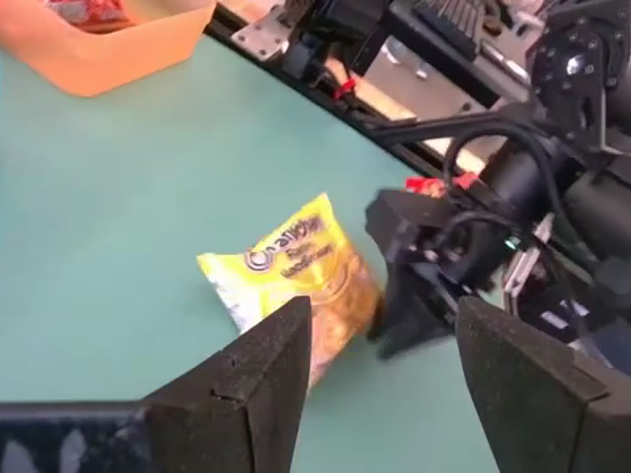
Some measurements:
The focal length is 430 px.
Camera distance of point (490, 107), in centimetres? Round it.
It's roughly 91 centimetres from the lens.

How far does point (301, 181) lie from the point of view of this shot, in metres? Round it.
Estimated at 0.46 metres.

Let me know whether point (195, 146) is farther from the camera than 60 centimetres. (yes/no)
No.

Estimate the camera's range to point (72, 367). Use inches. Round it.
Its depth is about 10 inches.

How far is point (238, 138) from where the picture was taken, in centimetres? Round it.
The depth is 45 centimetres.

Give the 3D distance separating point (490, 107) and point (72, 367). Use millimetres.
It comes to 910 millimetres.

